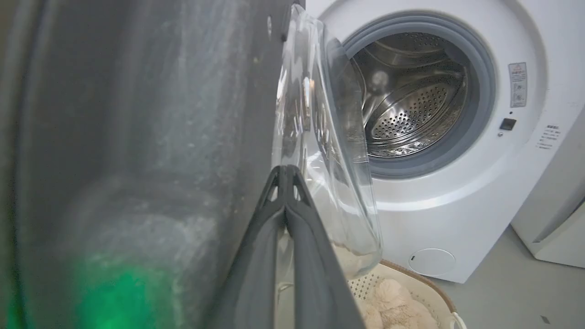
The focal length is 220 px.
- Is the spot at pixel (447, 278) set back farther from the camera than the spot at pixel (440, 218)? Format: JSON
- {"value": true}
- Is the spot at pixel (376, 173) set back farther from the camera than the spot at pixel (382, 60)? Format: JSON
- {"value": false}
- Is the spot at pixel (499, 248) set back farther from the camera than the spot at pixel (486, 183)? Format: JSON
- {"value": true}
- The spot at pixel (443, 295) is how far from the camera, in millimetres? A rough figure will do. Format: JSON
- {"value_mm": 446}
